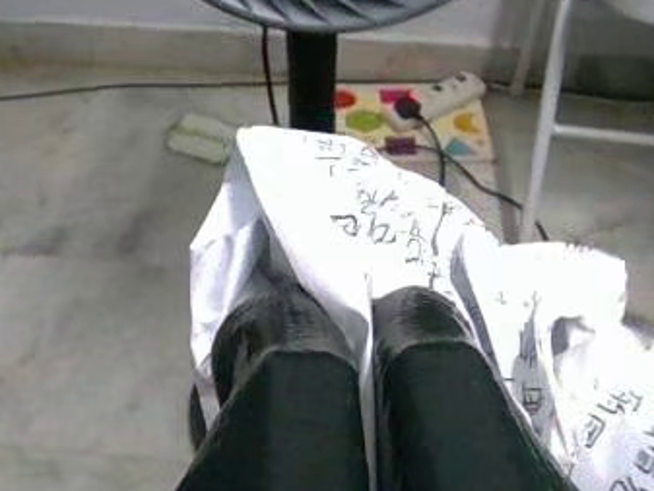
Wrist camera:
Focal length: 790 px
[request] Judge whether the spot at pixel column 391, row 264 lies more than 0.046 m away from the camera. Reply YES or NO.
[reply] YES
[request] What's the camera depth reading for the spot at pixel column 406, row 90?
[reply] 1.307 m
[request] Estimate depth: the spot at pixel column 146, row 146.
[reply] 1.209 m
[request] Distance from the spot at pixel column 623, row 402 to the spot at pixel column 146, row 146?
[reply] 1.153 m
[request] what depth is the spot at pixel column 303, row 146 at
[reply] 0.105 m
